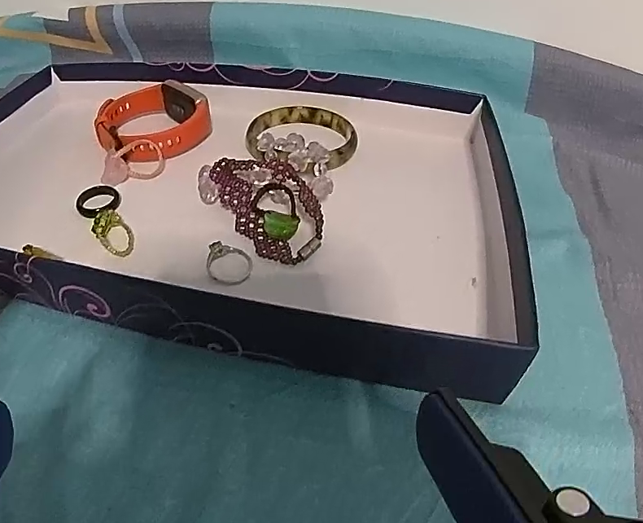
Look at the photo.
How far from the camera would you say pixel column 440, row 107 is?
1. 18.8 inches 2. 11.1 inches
2. 11.1 inches
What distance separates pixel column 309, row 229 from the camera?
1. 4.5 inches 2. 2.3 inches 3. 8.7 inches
3. 8.7 inches
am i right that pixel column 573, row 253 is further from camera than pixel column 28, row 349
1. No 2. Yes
2. Yes
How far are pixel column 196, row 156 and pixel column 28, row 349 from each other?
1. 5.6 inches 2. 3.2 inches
1. 5.6 inches
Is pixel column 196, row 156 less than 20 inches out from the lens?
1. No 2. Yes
2. Yes
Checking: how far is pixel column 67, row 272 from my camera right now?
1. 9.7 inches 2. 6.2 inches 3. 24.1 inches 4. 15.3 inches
2. 6.2 inches
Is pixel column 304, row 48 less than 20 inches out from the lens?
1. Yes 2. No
1. Yes
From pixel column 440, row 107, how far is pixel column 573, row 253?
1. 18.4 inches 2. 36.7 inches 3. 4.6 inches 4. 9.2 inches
3. 4.6 inches
